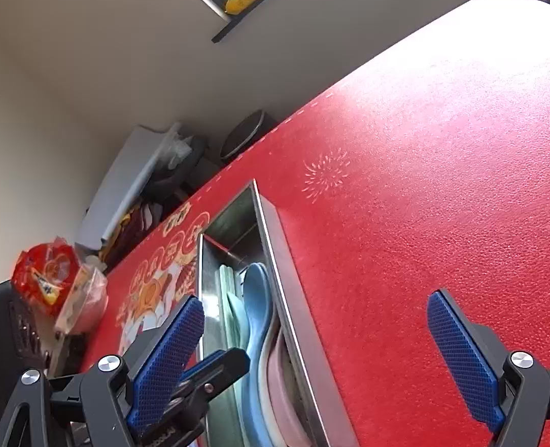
Question: Work out how far the spot at pixel <412, 100> is from the camera's viewpoint. Answer in cm.
Answer: 28.2

Question: Taking depth into account, what's the distance between the spot at pixel <491, 349> and the spot at pixel <412, 100> in cm?
Answer: 28.0

Question: Measure how far the spot at pixel <236, 389> and the spot at pixel <241, 395> are from each other. Answer in cm.
Answer: 1.7

